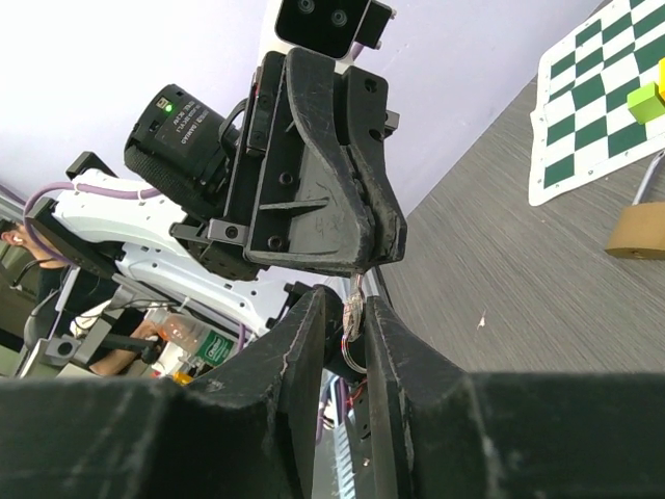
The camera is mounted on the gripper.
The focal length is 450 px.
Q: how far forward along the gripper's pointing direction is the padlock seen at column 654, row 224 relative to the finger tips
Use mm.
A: About 160 millimetres, forward only.
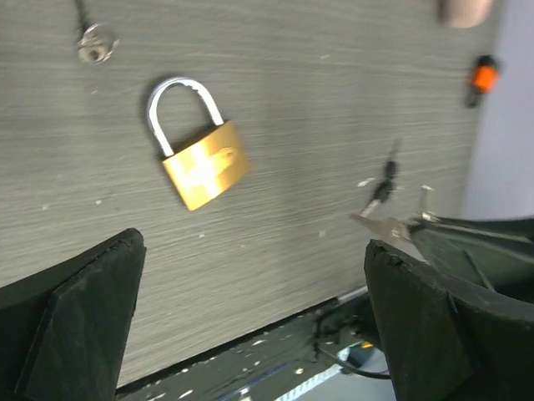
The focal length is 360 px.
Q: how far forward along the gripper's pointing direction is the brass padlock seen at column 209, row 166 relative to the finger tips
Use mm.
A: About 130 millimetres, forward only.
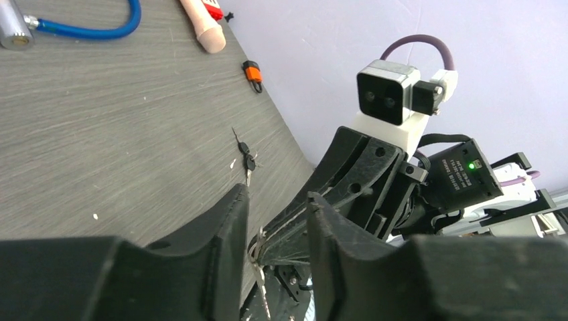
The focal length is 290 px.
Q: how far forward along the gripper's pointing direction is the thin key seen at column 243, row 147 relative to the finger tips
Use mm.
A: About 270 millimetres, forward only.
